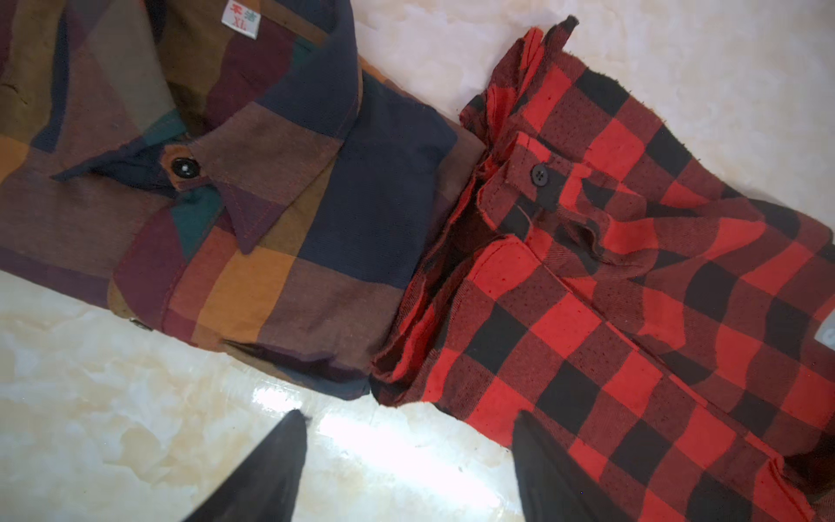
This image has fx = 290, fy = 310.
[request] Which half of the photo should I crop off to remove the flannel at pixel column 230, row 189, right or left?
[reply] left
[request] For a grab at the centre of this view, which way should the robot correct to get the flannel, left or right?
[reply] left
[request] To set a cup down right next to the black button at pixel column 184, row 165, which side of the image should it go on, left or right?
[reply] left
